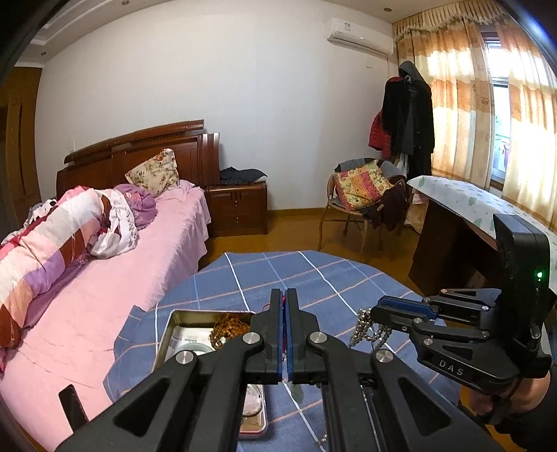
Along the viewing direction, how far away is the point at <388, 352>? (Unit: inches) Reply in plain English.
The point at <388, 352> appears at a camera distance of 2.6 inches.
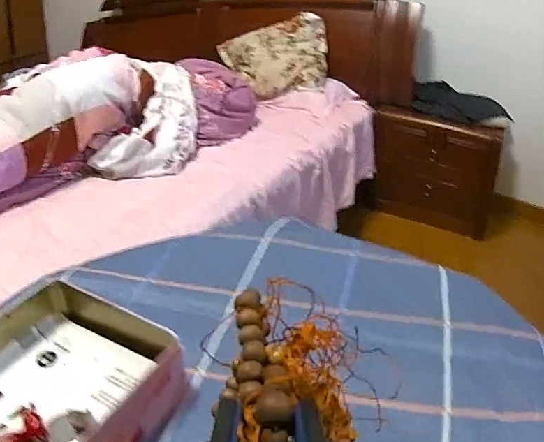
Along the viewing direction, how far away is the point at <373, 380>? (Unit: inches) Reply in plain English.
The point at <373, 380> appears at a camera distance of 11.3 inches.
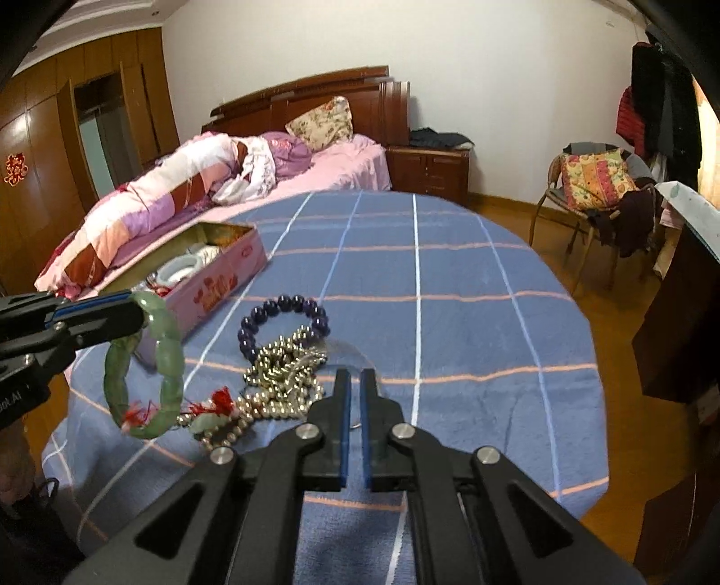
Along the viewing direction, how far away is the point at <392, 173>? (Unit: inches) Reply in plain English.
The point at <392, 173> appears at a camera distance of 64.0 inches.
